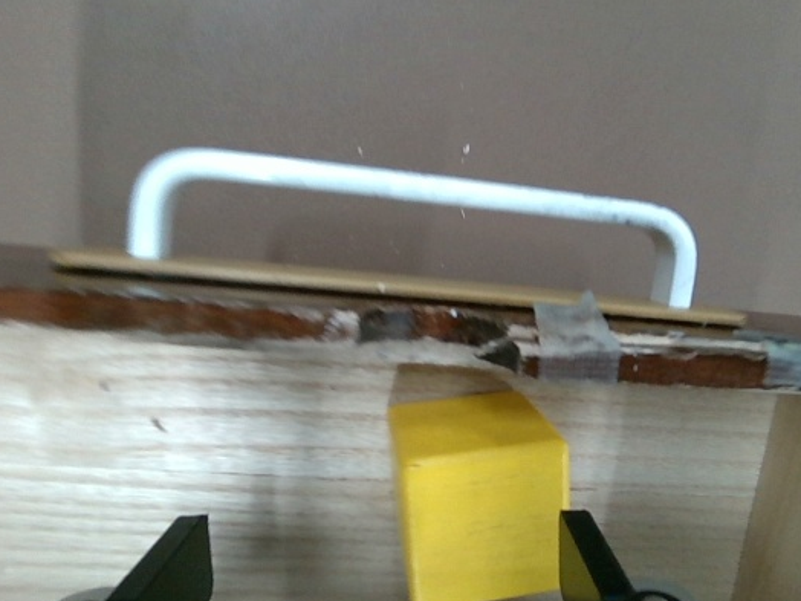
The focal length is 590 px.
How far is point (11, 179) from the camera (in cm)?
28.0
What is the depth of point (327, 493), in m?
0.21
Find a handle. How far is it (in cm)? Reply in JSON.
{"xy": [179, 167], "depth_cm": 15.7}
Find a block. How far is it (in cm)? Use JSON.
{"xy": [480, 462], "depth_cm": 16.3}
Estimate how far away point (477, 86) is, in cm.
30.0
